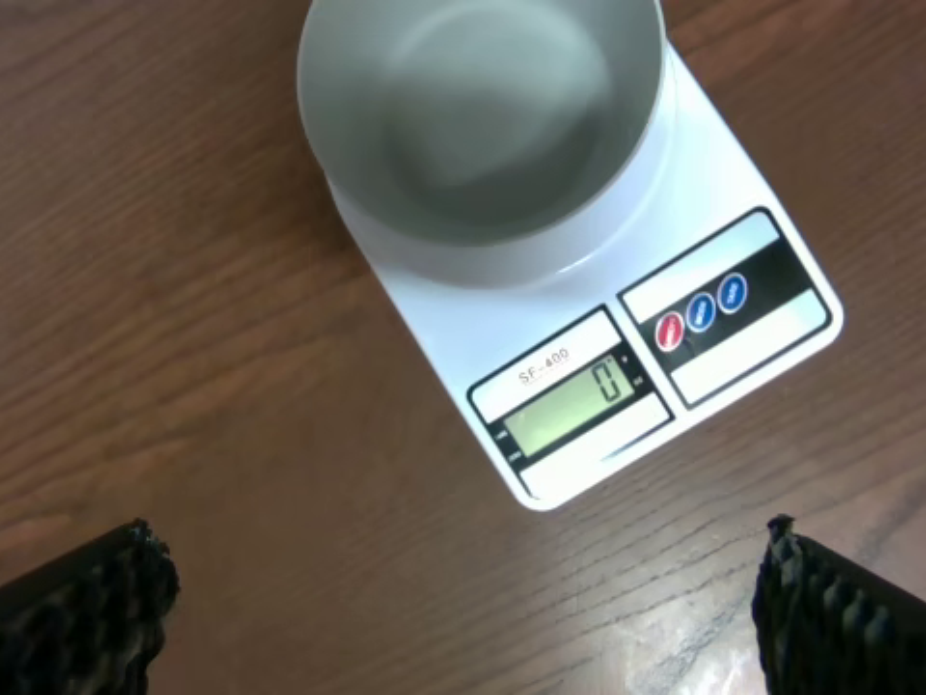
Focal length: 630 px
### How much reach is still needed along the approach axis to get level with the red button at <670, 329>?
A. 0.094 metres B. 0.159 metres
B

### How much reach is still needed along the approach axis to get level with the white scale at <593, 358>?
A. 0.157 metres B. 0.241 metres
A

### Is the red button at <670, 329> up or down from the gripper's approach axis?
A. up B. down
B

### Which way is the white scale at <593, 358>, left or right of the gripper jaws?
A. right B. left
A

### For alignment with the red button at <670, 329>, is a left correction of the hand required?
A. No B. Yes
A

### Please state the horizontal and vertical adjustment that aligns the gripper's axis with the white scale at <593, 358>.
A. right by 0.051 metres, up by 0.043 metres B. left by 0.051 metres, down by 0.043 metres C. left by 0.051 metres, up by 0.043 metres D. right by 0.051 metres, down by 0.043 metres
D

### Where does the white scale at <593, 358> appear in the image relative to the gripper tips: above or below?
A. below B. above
B

